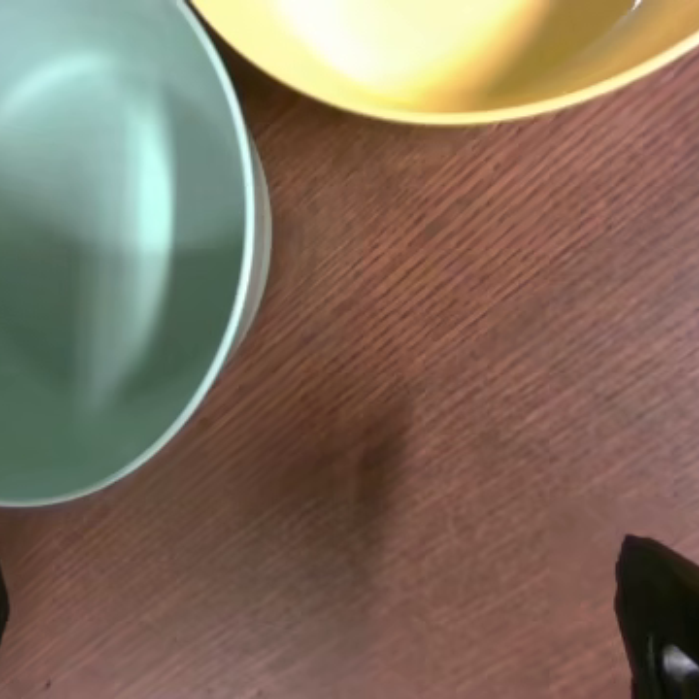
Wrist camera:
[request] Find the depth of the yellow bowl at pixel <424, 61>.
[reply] about 5.8 in
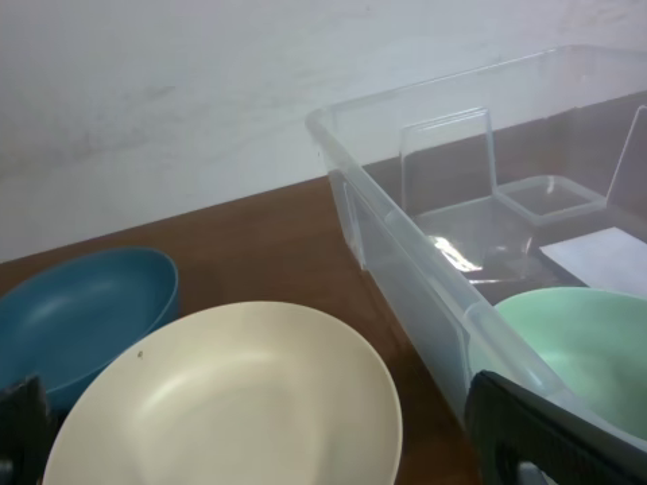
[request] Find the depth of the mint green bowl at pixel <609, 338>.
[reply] about 9.9 in
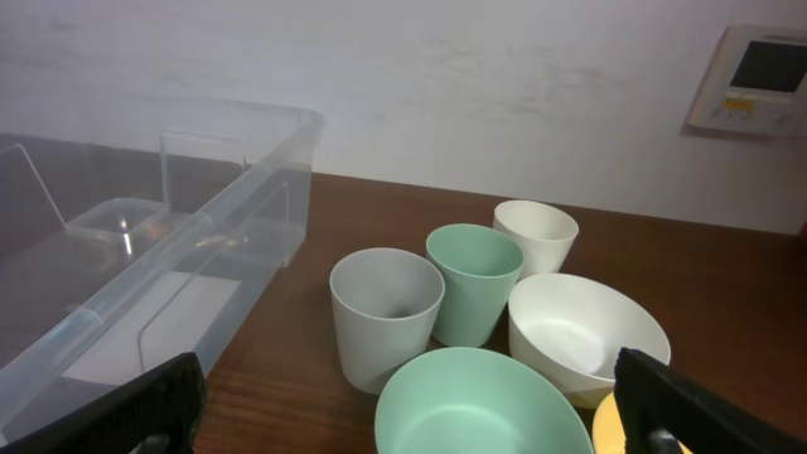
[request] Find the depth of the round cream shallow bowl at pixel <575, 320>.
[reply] about 14.4 in
